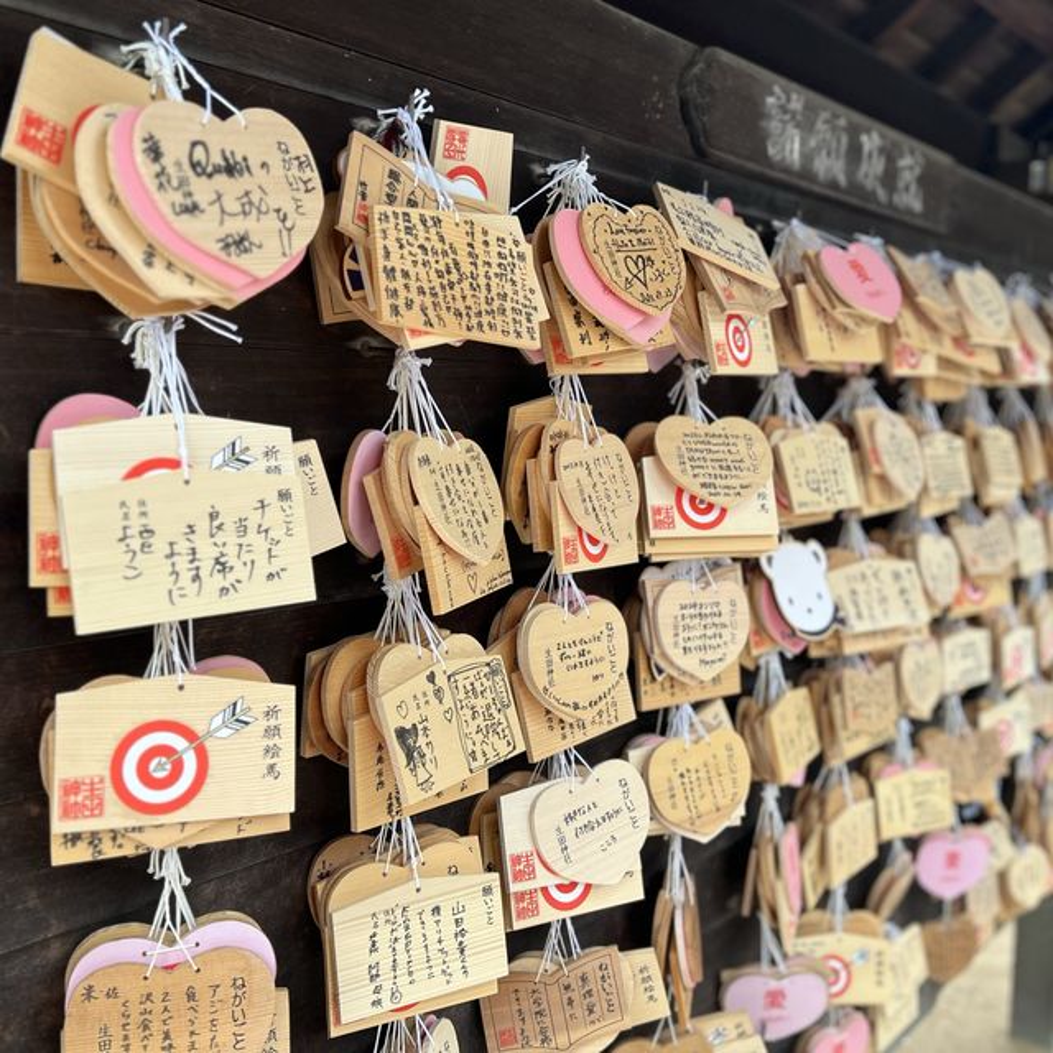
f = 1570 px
How far apart are the white hanging string at [170, 907] and the heart-shaped ema plaque at [227, 185] in real space, point to point (mm)? Just the number.
=> 390
Estimate the camera's range to the white hanging string at [170, 907]. Answer in mm. Just the number.
=> 861
Compute the depth of the heart-shaped ema plaque at [227, 185] in camera coordinates. Answer in mm. Just the number.
=> 785
Is the handwritten wish note at [185, 548] further away from the camera than the spot at [515, 420]? Answer yes or no.
=> no
closer one? the pink heart-shaped plaque at [175, 956] / the spot at [500, 83]
=> pink heart-shaped plaque at [175, 956]
What's the range from the camera to the spot at [729, 280] (mm)? Just the number.
=> 1092
